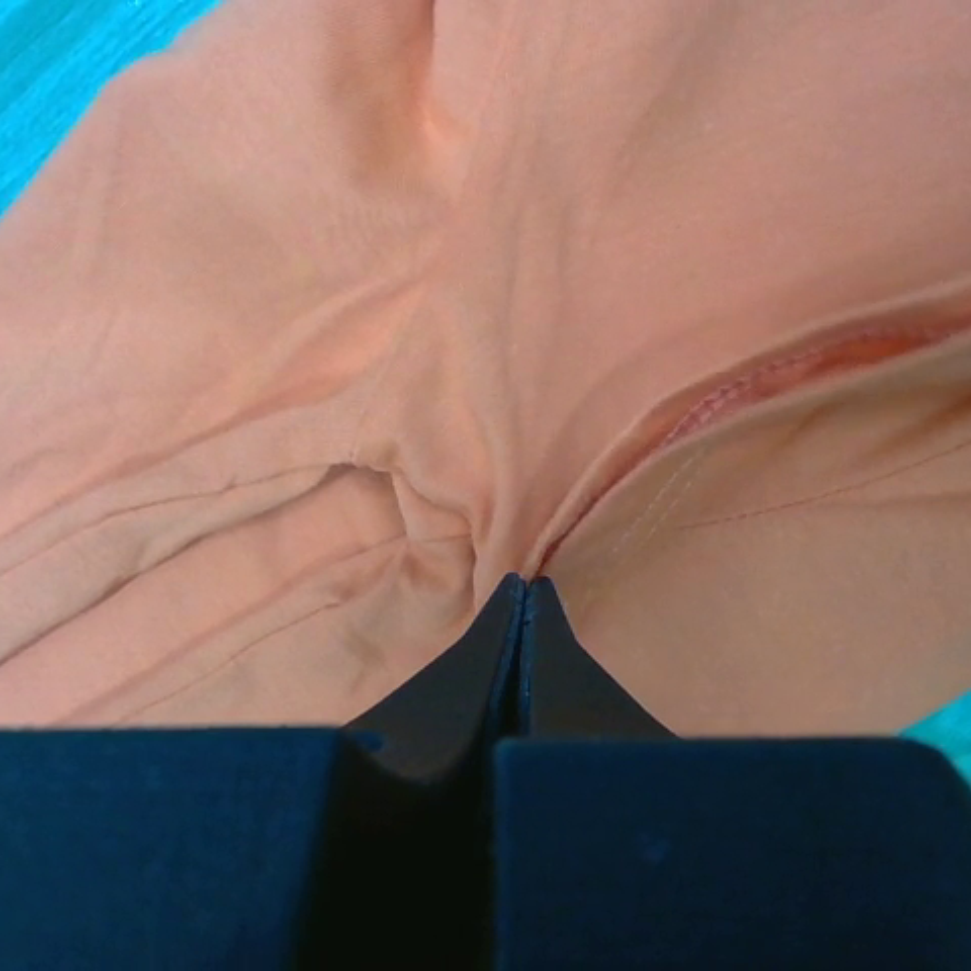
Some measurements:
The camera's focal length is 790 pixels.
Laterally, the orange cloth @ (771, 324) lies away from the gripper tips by 4.9 centimetres right.
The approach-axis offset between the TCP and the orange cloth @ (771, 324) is 4.7 centimetres.
